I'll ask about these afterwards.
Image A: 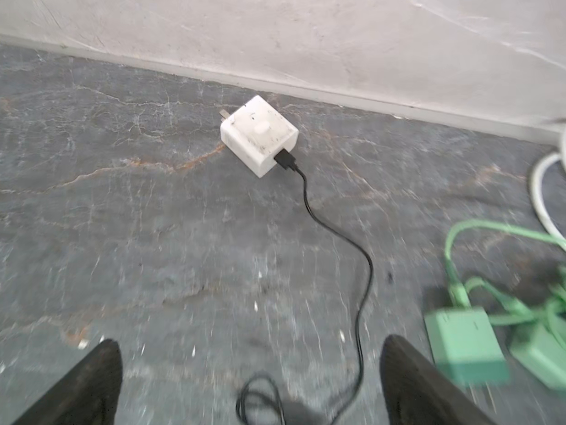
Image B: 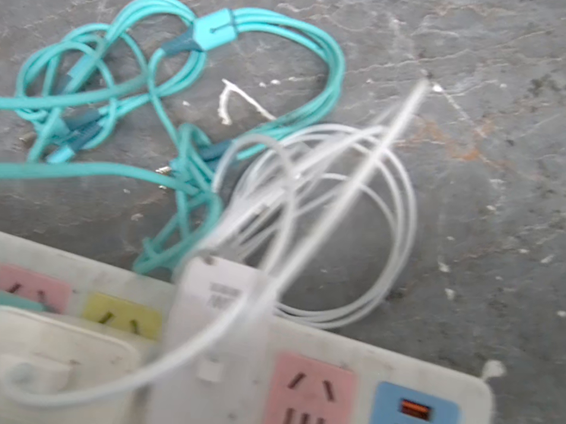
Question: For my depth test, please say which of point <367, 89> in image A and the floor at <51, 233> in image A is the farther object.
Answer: point <367, 89> in image A

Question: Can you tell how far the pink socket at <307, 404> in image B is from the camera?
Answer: 155 millimetres

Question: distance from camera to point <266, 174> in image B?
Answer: 209 millimetres

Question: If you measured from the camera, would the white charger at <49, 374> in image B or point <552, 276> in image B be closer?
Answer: the white charger at <49, 374> in image B

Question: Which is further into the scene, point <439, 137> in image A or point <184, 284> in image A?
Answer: point <439, 137> in image A

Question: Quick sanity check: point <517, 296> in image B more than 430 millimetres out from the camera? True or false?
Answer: false

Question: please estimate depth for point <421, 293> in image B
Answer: 204 millimetres

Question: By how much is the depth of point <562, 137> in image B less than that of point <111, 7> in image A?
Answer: 71 millimetres

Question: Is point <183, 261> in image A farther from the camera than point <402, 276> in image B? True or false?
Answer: true

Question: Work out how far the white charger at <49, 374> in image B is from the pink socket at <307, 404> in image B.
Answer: 98 millimetres

